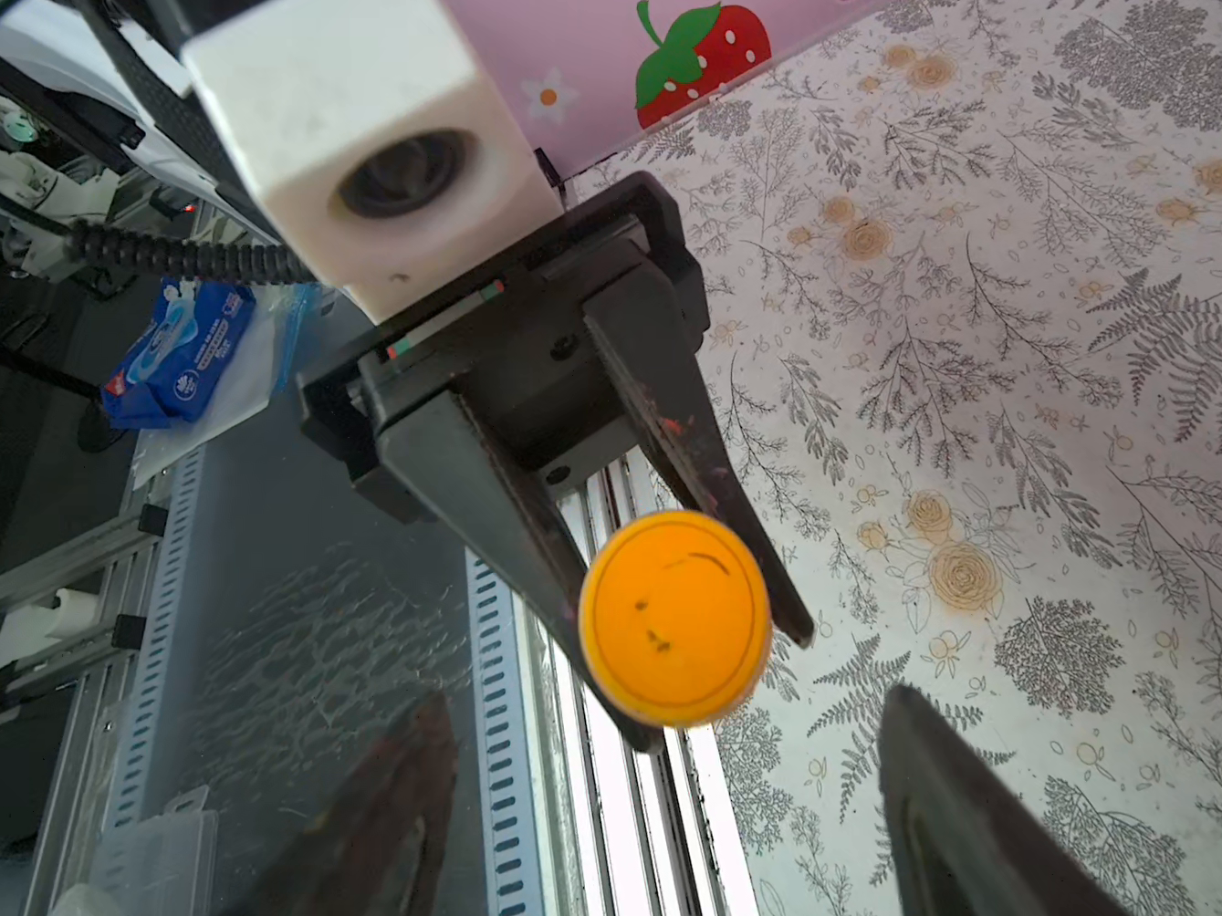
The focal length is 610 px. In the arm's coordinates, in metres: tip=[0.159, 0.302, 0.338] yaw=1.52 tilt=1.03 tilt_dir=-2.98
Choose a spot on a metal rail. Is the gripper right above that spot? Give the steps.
Metal rail: at (611, 791)
Spot straight below the gripper: (670, 731)
Error right in the image ≈ -0.154 m
Error up in the image ≈ -0.018 m
Image right, in the arm's axes = (cos(yaw), sin(yaw)) = (cos(1.52), sin(1.52)) = (0.051, 0.999)
Image up, in the arm's axes = (-sin(yaw), cos(yaw)) = (-0.999, 0.051)
Move = error right * image right + error up * image up = -0.154 * (0.051, 0.999) + (-0.018) * (-0.999, 0.051) = (0.010, -0.155) m
Target = tip + move = (0.159, 0.302) + (0.010, -0.155) = (0.169, 0.147) m
Length of the move = sqrt(0.010^2 + (-0.155)^2) = 0.155 m
Lined up (within 0.02 m)? 0.155 >= 0.02, so no
